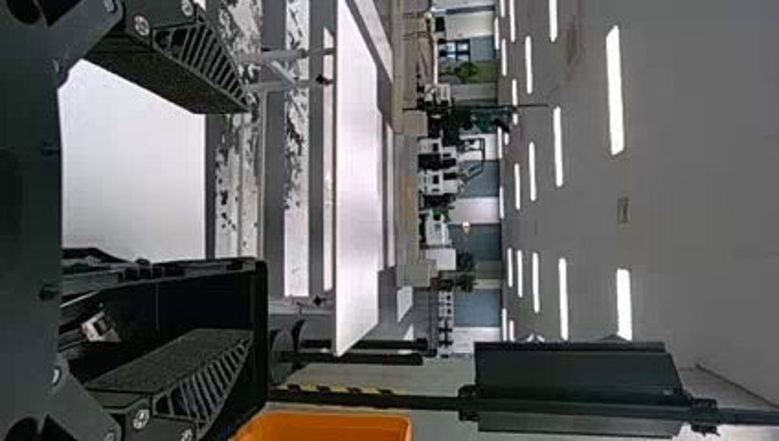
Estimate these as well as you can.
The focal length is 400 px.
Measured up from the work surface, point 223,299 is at 9 cm.
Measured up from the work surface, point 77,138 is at 0 cm.
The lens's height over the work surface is 39 cm.
